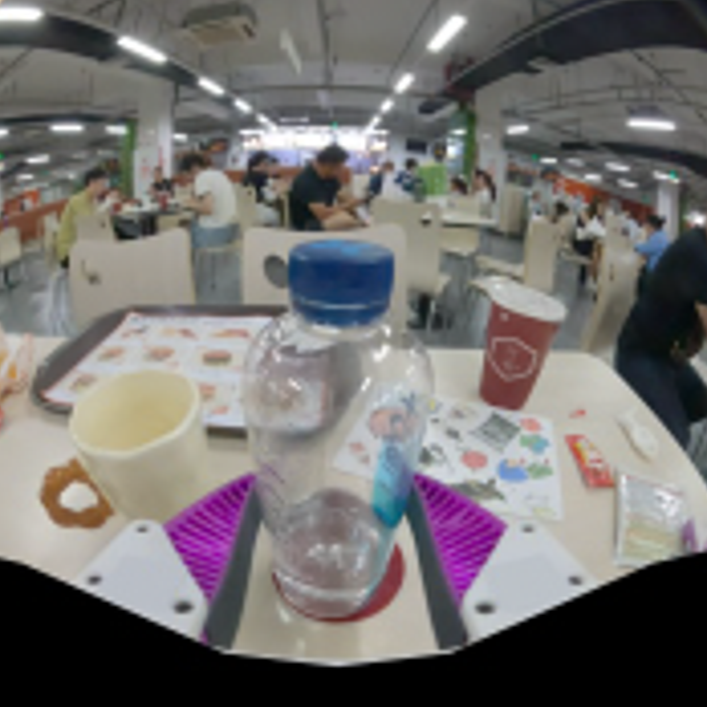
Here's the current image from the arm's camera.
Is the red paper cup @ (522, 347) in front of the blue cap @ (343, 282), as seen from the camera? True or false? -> False
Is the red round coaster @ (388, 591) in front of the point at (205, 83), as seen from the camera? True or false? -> True
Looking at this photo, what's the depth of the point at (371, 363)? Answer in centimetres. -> 9.0 centimetres
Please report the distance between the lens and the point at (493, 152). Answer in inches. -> 216.4 inches
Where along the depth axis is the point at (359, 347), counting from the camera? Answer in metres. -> 0.091 metres
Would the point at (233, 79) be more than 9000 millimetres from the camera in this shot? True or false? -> False
